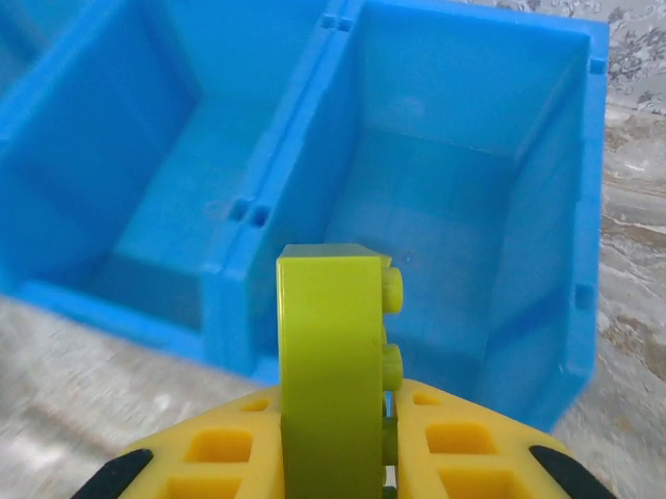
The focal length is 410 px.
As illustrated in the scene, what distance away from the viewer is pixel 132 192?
1.025 ft

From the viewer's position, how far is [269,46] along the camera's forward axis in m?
0.30

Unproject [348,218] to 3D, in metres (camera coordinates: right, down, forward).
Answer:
(0.010, -0.023, 0.307)

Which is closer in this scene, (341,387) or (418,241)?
(341,387)

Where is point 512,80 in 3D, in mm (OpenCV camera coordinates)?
(117, -111, 264)

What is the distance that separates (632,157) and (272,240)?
1.007 feet

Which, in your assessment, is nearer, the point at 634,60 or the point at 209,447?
the point at 209,447

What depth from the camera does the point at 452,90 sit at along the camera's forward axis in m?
0.28

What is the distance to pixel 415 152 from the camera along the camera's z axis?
329 millimetres

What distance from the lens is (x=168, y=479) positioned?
0.06m

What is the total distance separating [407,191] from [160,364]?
21.6 cm

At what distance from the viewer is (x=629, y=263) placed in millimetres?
286

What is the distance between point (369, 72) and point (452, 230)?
0.13m

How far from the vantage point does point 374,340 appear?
74 mm

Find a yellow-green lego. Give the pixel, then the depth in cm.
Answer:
[328, 333], 7.3 cm

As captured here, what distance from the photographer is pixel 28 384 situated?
10.63 inches

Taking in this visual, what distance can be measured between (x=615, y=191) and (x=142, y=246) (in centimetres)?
36.5

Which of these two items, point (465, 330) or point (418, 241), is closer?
point (465, 330)
